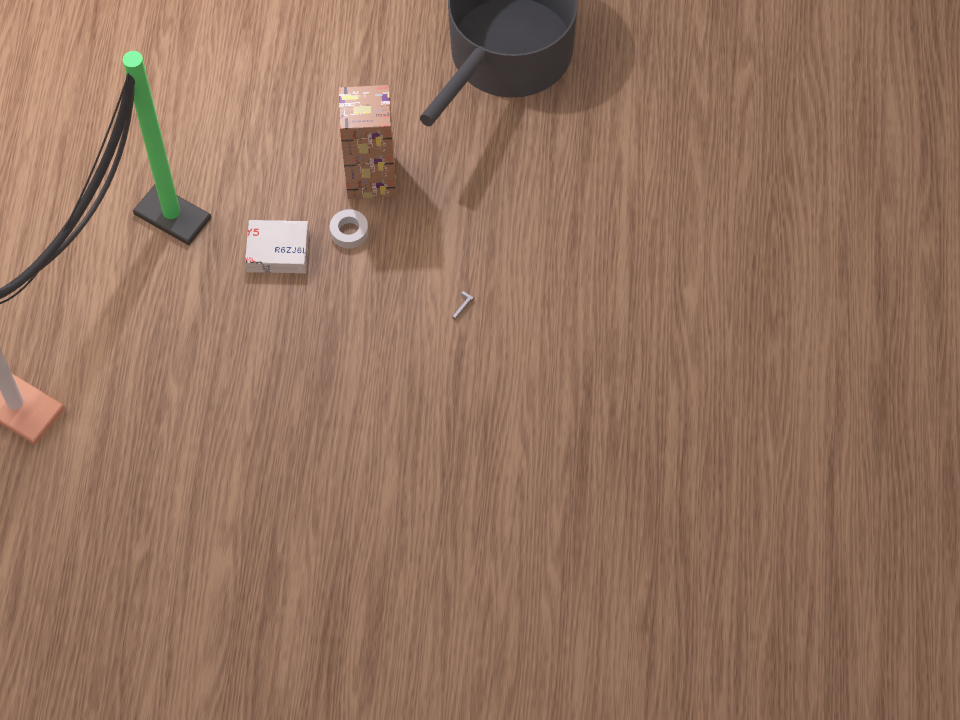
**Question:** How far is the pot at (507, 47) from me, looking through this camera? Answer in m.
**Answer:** 3.35 m or so.

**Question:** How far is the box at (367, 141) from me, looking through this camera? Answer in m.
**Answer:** 3.08 m or so.

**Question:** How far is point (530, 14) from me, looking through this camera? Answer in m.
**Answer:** 3.38 m or so.

